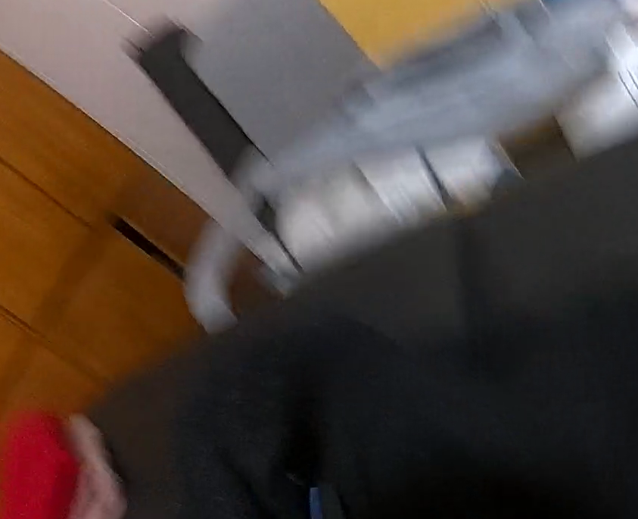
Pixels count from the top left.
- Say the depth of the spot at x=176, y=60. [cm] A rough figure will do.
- 117 cm.
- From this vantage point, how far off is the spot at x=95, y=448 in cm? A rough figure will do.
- 47 cm.
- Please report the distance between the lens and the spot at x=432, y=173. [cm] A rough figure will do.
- 72 cm.
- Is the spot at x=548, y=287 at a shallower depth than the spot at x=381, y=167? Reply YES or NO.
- YES.
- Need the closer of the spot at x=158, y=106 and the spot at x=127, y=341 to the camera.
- The spot at x=127, y=341.
